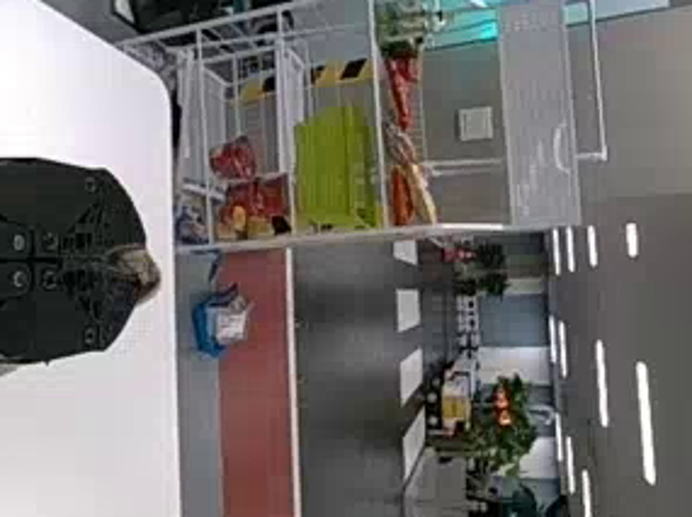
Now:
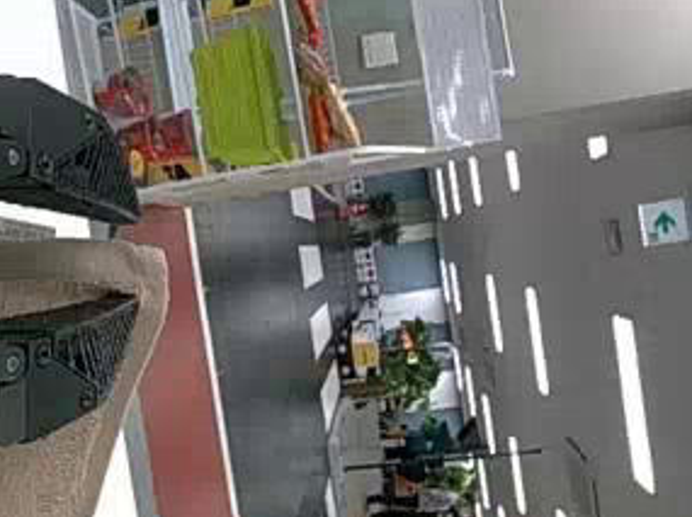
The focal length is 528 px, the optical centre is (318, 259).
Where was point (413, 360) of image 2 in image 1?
[507, 421]
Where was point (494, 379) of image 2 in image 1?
[595, 456]
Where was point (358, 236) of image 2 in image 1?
[462, 283]
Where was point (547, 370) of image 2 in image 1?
[655, 455]
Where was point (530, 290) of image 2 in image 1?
[641, 365]
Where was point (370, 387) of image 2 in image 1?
[457, 441]
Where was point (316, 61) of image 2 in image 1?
[403, 142]
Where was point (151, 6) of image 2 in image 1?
[270, 75]
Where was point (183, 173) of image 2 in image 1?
[284, 226]
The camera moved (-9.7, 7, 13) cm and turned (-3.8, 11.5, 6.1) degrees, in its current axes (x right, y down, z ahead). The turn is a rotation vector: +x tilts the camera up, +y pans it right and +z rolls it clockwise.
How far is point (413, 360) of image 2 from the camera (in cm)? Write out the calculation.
Same point in image 1: (507, 421)
Lens distortion: small
With the camera's turn undone = (507, 421) rotated by (3.8, -11.5, -6.1) degrees = (405, 362)
Shift in x = 405 - 413 = -8 px, too small to triangulate
Depth ≈ 873.7 cm
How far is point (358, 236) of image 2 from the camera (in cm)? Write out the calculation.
Same point in image 1: (462, 283)
Lens distortion: small
With the camera's turn undone = (462, 283) rotated by (3.8, -11.5, -6.1) degrees = (353, 238)
Shift in x = 353 - 358 = -5 px, too small to triangulate
Depth ≈ 947.2 cm
